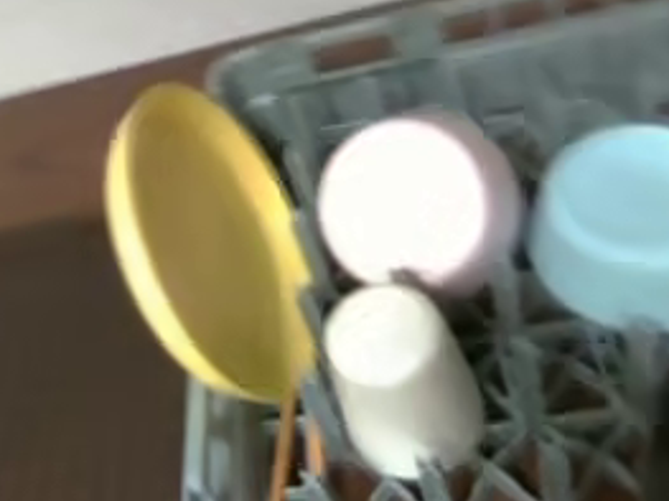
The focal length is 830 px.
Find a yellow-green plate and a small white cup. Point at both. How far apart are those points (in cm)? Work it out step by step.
Yellow-green plate: at (214, 265), depth: about 47.4 cm
Small white cup: at (400, 370), depth: about 38.1 cm
Difference in the image plane: about 9.4 cm
Depth difference = 47.4 - 38.1 = 9.3 cm
Straight-line distance = sqrt(difference in the image plane^2 + depth difference^2) = sqrt(9.4^2 + 9.3^2) = 13.2 cm
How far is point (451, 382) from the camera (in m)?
0.398
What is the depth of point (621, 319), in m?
0.417
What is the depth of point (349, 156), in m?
0.483
